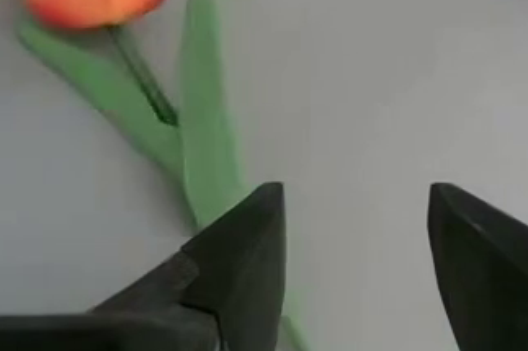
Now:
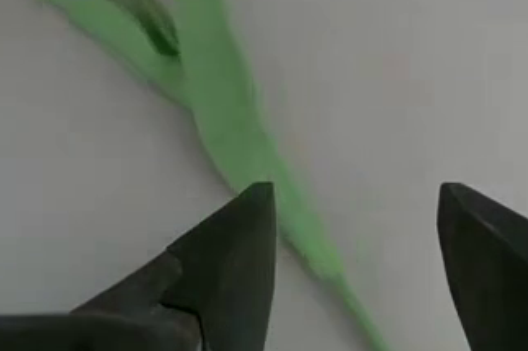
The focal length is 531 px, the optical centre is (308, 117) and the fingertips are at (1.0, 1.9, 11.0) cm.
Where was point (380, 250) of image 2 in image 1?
[322, 296]
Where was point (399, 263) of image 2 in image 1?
[337, 308]
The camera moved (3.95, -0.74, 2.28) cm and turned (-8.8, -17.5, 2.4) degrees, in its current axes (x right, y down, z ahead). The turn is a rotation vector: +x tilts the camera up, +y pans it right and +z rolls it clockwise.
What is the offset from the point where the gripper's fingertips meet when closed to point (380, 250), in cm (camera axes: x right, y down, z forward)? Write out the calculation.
Match in image 1: (322, 296)
Lens distortion: small
Corrected for the turn = (322, 296) rotated by (8.8, 17.5, -2.4) degrees = (493, 212)
Disparity in x = 493 - 380 = 113 px
Pixels from centre = 493 - 308 = 185 px
Depth = (focal length · move right - pixels from centre · move ahead) / disparity = (531 · 3.95 - 185 · 2.28) / 113 = (2097.45 - 421.8) / 113 = 1675.65 / 113 = 14.8 cm
Right of the camera = (x - centre x) · depth / focal length = (380 - 308) · 14.8 / 531 = 2.0 cm
Down from the camera = (y - centre y) · depth / focal length = (250 - 117) · 14.8 / 531 = 3.7 cm
From the fingertips = (right, down, depth) - fingertips = (2.0, 3.7, 14.8) - (1.0, 1.9, 11.0) = (1.0, 1.8, 3.8) cm
Between the fingers? no
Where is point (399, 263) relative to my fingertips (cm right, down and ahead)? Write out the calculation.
Match in image 1: (337, 308)
Lens distortion: small
Corrected for the turn = (337, 308) rotated by (8.8, 17.5, -2.4) degrees = (510, 224)
Disparity in x = 510 - 399 = 111 px
Pixels from centre = 510 - 308 = 202 px
Depth = (focal length · move right - pixels from centre · move ahead) / disparity = (531 · 3.95 - 202 · 2.28) / 111 = (2097.45 - 460.56) / 111 = 1636.89 / 111 = 14.7 cm
Right of the camera = (x - centre x) · depth / focal length = (399 - 308) · 14.7 / 531 = 2.5 cm
Down from the camera = (y - centre y) · depth / focal length = (263 - 117) · 14.7 / 531 = 4.0 cm
From the fingertips = (right, down, depth) - fingertips = (2.5, 4.0, 14.7) - (1.0, 1.9, 11.0) = (1.5, 2.1, 3.7) cm
Between the fingers? no
